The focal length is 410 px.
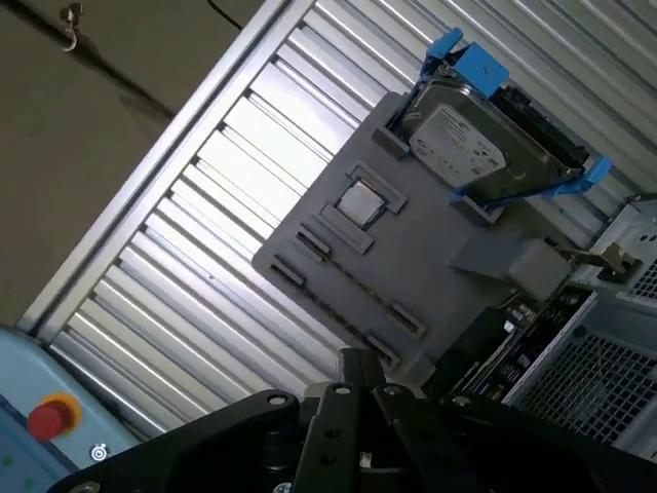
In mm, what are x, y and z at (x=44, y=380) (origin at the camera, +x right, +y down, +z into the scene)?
(-245, 111, 345)

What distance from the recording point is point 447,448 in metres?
0.08

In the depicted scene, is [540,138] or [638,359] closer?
[540,138]

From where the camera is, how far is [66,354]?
1.240 ft

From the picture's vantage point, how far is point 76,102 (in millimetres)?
1096

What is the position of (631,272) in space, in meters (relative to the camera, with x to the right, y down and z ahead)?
(0.248, 0.018, 0.329)

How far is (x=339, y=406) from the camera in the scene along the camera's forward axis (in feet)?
0.34

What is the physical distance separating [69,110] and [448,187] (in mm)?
1144

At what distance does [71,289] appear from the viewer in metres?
0.38

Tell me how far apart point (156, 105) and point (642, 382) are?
1.18 meters

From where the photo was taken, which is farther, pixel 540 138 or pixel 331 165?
pixel 331 165

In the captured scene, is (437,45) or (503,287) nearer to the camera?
(437,45)

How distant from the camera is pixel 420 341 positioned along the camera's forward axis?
1.229 feet

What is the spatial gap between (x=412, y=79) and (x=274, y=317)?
0.834ft

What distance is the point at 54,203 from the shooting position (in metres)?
1.12

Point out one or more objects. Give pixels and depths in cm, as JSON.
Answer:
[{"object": "ram", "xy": [513, 333], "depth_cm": 30.4}, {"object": "computer case", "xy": [606, 381], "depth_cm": 26.5}, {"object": "gray fixture", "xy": [411, 267], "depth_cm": 37.2}, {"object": "slatted table", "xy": [206, 258], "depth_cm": 37.7}]

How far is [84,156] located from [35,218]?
0.22 m

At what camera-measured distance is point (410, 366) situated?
1.233 ft
